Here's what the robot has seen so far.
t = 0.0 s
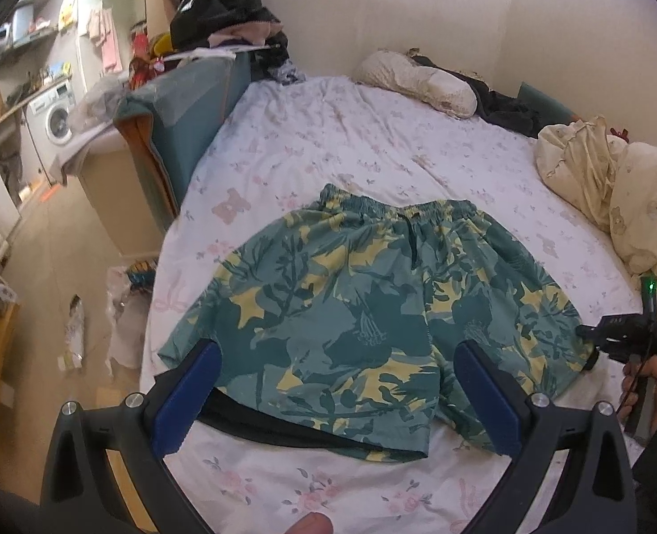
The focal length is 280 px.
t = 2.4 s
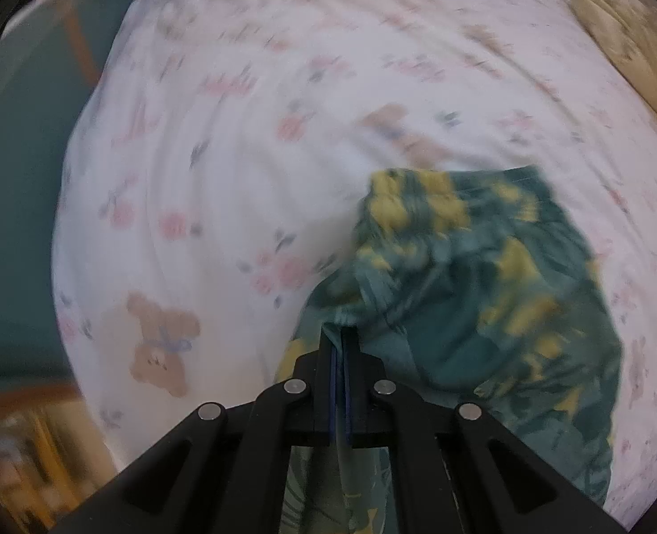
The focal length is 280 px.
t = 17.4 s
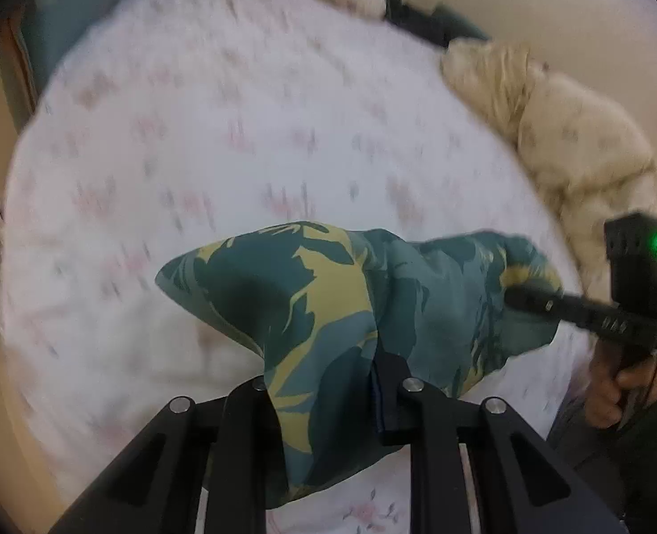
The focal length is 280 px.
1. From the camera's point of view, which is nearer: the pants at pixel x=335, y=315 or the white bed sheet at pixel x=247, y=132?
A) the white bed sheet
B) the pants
B
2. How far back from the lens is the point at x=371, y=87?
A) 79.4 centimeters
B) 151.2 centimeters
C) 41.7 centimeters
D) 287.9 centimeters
C
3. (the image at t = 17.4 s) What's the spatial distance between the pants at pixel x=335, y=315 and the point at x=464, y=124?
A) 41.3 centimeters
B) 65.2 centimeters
B
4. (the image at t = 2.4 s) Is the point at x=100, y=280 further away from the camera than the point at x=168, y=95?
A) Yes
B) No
B
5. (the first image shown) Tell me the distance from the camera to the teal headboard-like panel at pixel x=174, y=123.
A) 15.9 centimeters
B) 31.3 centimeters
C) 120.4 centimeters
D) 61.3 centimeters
B
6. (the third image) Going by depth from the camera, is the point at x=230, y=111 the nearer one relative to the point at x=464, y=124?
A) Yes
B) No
A
